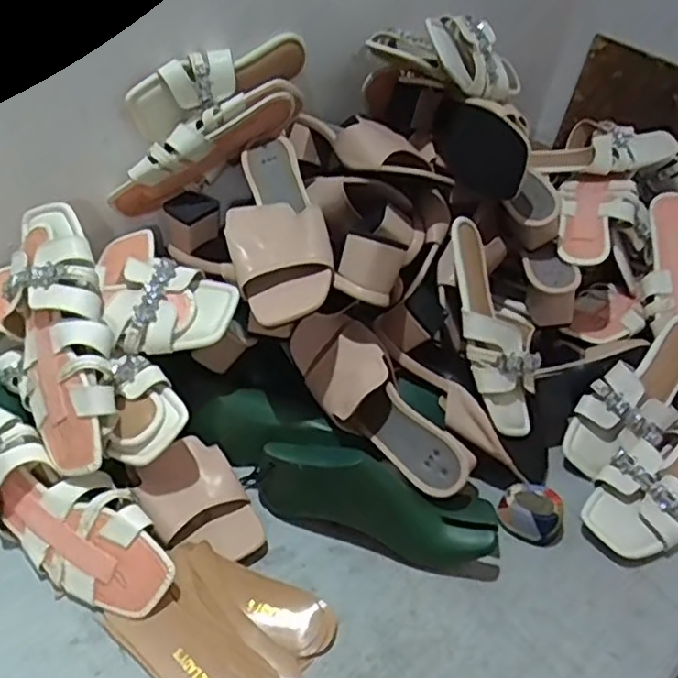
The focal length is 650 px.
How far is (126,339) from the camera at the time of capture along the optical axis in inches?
24.17

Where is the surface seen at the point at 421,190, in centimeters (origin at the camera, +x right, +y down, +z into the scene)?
(9.7, -17.4, 76.3)

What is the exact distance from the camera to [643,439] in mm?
697

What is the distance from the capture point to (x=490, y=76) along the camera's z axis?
0.729 meters

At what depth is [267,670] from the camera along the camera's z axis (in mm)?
537

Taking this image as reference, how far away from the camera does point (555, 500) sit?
65.7 centimetres

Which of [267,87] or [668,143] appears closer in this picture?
[267,87]

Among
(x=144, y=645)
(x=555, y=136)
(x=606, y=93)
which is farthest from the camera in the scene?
(x=555, y=136)

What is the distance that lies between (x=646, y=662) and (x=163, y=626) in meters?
0.423

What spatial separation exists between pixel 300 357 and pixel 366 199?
0.191 metres

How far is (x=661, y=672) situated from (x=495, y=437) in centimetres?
24.7

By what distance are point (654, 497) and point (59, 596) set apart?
57.8 cm

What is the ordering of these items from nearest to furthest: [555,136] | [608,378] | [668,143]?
[608,378] < [668,143] < [555,136]

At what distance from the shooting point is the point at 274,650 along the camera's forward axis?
548 millimetres

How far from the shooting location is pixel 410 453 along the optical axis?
2.082 ft

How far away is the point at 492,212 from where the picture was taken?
0.776 metres

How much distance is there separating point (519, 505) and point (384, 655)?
0.195m

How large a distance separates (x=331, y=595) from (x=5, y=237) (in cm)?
48.5

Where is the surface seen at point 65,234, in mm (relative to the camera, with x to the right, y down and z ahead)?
(-251, -96, 600)

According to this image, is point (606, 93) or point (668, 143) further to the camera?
point (606, 93)

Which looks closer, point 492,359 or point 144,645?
point 144,645

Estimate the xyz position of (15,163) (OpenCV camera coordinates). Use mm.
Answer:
(-325, -176, 655)

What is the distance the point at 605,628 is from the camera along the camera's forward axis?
1.951 ft
